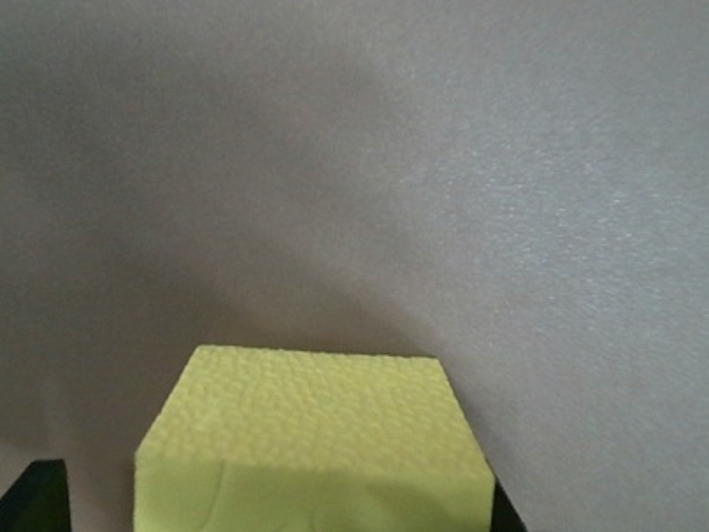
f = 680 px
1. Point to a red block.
Red block not visible
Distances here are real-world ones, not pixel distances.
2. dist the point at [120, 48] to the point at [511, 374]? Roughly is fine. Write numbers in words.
Twelve centimetres
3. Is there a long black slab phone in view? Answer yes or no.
No
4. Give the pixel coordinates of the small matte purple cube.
Small matte purple cube not visible
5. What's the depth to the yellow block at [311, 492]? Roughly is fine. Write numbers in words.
Eleven centimetres
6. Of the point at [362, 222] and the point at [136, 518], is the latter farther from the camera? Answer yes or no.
No
